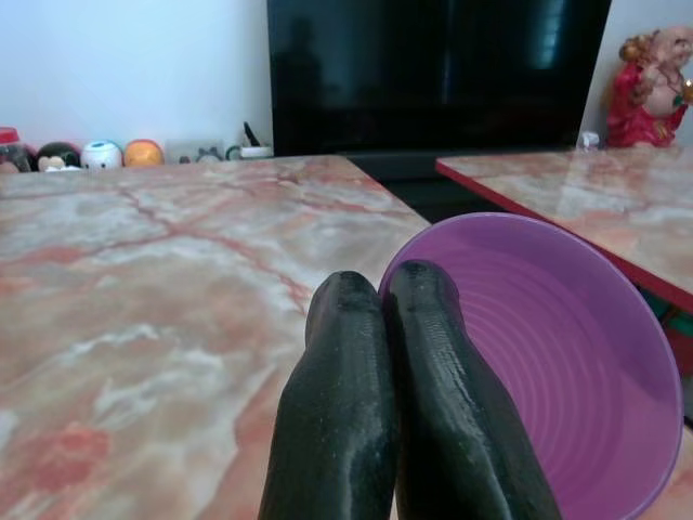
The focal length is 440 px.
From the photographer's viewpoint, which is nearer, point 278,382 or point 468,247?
point 468,247

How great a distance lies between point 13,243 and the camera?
1.504 feet

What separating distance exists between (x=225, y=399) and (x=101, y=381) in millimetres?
84

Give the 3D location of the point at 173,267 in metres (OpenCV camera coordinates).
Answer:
(-0.172, 0.007, 0.414)

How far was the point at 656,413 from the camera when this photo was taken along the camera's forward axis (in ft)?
0.32

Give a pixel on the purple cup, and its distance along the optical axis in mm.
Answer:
[541,368], 125 mm

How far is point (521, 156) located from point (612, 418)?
0.90 metres

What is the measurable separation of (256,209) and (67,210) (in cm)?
24.0

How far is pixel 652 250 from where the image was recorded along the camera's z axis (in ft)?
1.66

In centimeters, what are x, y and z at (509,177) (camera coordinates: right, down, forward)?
(27.9, -14.7, 77.3)

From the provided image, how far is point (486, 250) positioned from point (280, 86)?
1113 millimetres

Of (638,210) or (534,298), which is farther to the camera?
(638,210)

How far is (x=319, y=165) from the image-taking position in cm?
77.7

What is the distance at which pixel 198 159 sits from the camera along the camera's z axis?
1.24 meters

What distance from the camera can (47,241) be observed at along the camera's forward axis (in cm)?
46.5

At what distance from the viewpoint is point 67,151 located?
1109mm

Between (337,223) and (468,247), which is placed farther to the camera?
(337,223)

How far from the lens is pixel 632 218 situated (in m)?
0.60
